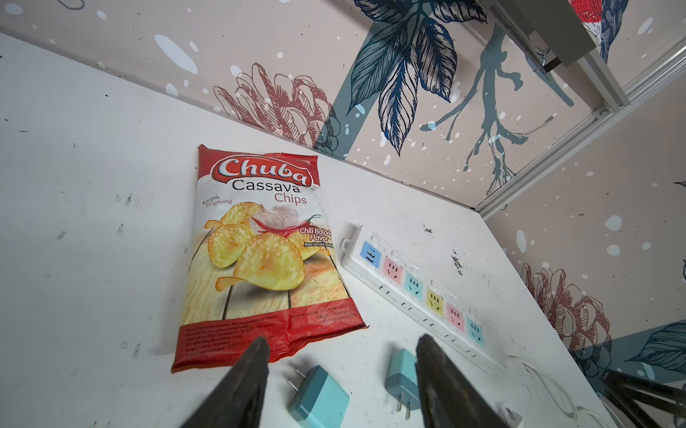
**How far does the camera sit from the spot at pixel (x=245, y=102), in meters?**
0.473

**Which lies at the greater depth: the spot at pixel (x=553, y=87) or the spot at pixel (x=580, y=24)?**
spot at pixel (x=553, y=87)

**Distance, the spot at pixel (x=565, y=269) to the spot at pixel (x=245, y=102), in meters?**
0.876

